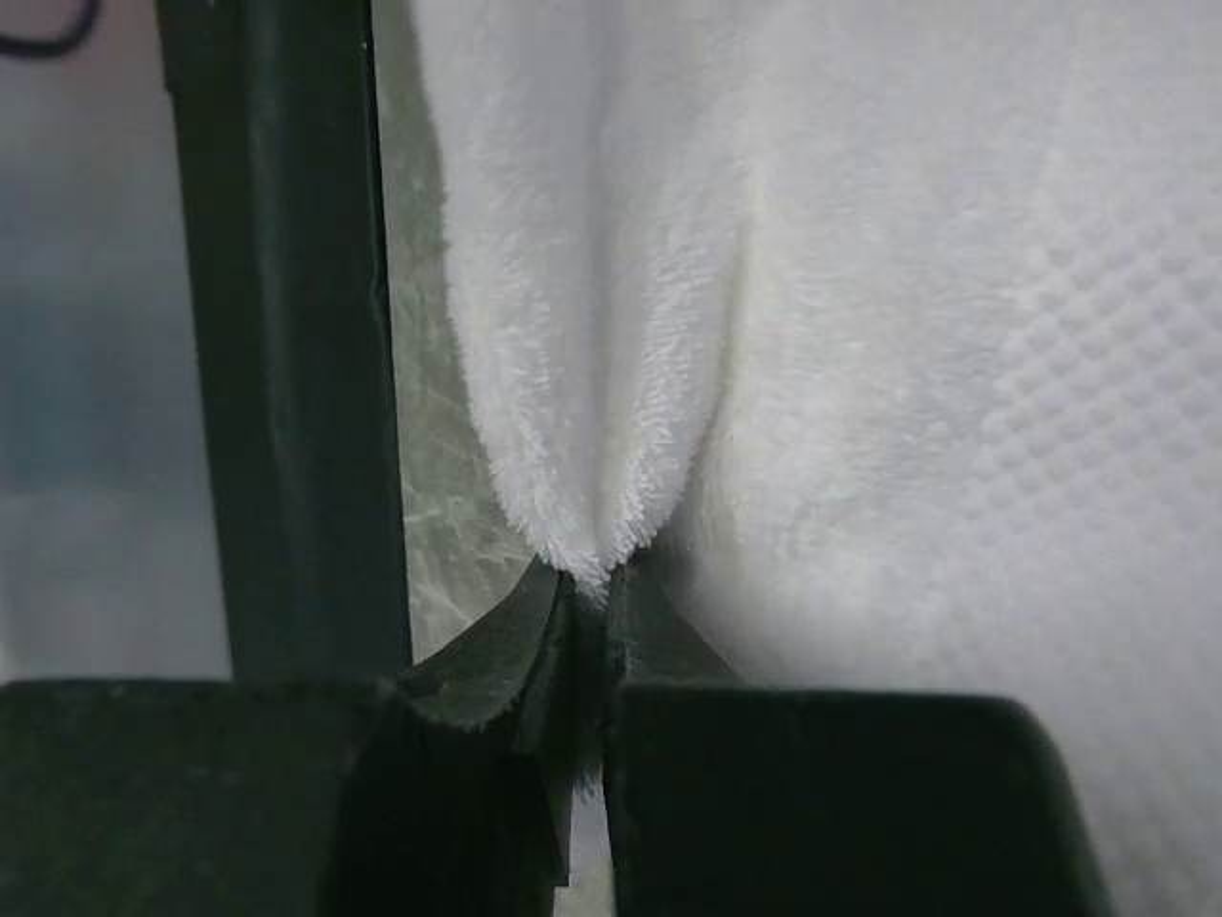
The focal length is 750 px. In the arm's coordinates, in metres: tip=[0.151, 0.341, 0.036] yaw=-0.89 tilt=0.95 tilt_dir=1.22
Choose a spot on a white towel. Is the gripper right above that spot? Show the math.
White towel: pixel (867, 262)
Where the gripper would land: (634, 538)
Error right in the picture ≈ 0.049 m
Error up in the picture ≈ 0.051 m
Picture right, in the arm's axes = (cos(yaw), sin(yaw)) = (cos(-0.89), sin(-0.89)) = (0.629, -0.777)
Picture up, in the arm's axes = (-sin(yaw), cos(yaw)) = (0.777, 0.629)
Move = error right · picture right + error up · picture up = 0.049 · (0.629, -0.777) + 0.051 · (0.777, 0.629) = (0.070, -0.006) m
Goal = tip + move = (0.151, 0.341) + (0.070, -0.006) = (0.221, 0.335) m
Distance to move = √(0.070² + (-0.006)²) = 0.070 m
Lined up (within 0.02 m)? 0.070 ≥ 0.02, so no
